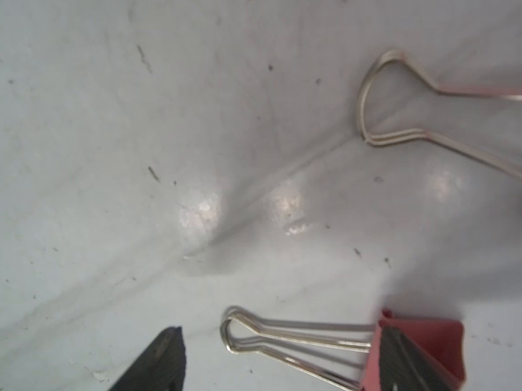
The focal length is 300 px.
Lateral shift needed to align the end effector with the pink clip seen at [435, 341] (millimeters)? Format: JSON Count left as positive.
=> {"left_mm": -48}
